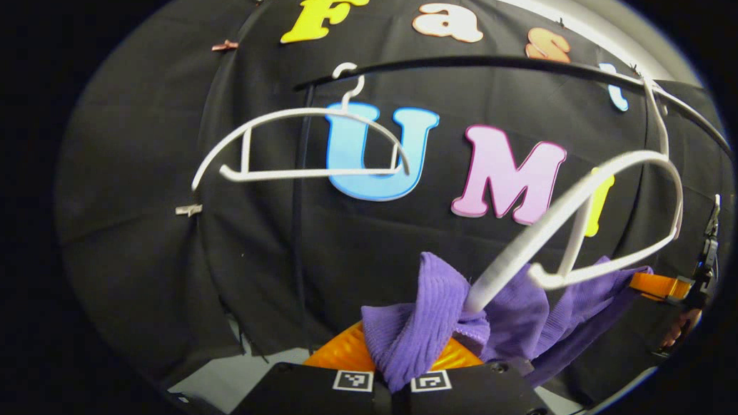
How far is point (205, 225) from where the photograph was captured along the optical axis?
2.441ft

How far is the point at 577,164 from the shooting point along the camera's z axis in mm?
504

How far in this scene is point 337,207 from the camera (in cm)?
68.7

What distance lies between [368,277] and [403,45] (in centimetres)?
87.7

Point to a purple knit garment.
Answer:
(428, 317)

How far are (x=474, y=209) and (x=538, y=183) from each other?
0.233 metres

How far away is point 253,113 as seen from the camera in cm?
65.9

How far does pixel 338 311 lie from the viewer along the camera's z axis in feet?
2.678

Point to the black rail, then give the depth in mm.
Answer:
(507, 63), 149 mm

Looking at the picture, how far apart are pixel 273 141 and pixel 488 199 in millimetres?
705

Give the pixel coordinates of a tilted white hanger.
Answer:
(546, 224)

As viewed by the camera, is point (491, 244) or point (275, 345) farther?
point (275, 345)

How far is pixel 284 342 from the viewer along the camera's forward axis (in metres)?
0.899

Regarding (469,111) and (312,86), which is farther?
(469,111)

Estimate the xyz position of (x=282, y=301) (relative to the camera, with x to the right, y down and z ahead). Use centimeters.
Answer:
(-38.8, 46.4, 87.8)

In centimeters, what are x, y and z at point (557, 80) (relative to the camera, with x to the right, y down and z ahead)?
(61.4, -49.5, 44.5)

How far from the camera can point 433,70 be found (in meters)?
0.548

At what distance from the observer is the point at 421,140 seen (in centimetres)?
60.3

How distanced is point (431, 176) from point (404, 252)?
0.904 ft

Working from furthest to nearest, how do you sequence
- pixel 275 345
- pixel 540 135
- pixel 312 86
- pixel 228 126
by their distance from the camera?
pixel 275 345 → pixel 228 126 → pixel 540 135 → pixel 312 86
